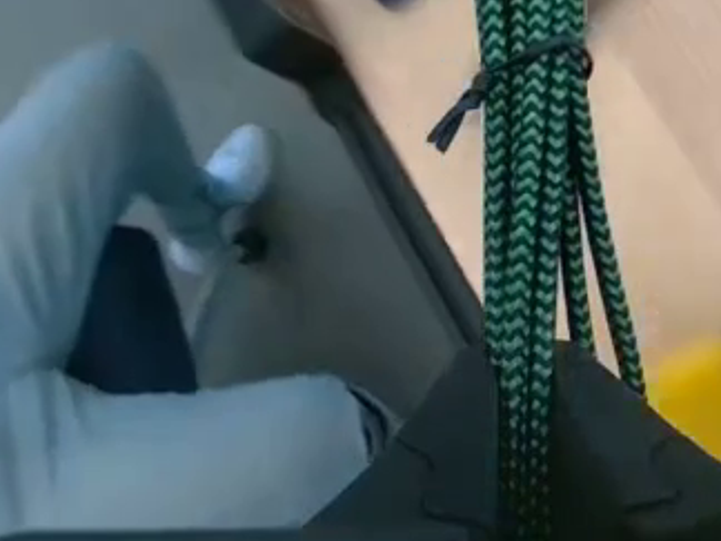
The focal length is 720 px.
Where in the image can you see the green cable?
(528,183)

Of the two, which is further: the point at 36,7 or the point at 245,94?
the point at 36,7

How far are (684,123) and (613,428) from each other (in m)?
0.24

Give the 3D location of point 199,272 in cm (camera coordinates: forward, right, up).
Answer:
(129.7, -27.6, -0.3)

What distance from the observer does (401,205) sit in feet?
1.08

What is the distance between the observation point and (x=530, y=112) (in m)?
0.10

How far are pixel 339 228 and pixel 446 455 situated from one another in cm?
116.4

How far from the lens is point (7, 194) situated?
75.0 centimetres

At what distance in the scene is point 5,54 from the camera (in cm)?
160.1

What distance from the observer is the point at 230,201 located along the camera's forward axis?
1241mm

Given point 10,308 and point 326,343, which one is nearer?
point 10,308

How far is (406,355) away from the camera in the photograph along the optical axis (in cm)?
116.3

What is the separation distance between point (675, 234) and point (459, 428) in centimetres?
23.3

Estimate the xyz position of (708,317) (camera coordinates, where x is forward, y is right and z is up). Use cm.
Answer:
(27.0, 13.7, -1.8)

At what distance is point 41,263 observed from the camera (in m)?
0.75

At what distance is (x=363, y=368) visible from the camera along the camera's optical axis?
1.20 metres

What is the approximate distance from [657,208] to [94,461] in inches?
22.54

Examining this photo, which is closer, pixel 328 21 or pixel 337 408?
pixel 328 21
